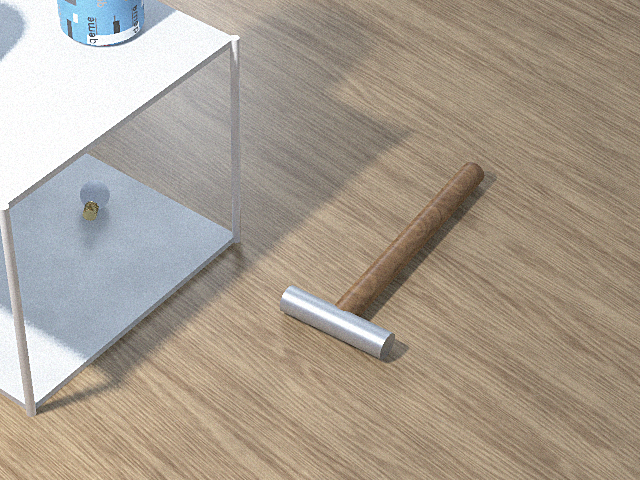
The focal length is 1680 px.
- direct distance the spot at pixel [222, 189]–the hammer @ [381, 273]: 0.2 m
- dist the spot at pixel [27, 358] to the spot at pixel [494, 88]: 0.7 m
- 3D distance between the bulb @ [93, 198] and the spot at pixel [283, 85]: 0.3 m
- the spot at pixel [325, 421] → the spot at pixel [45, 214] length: 0.4 m
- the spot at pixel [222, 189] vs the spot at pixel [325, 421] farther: the spot at pixel [222, 189]
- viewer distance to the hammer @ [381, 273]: 1.6 m
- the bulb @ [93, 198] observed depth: 1.6 m
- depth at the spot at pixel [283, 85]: 1.8 m
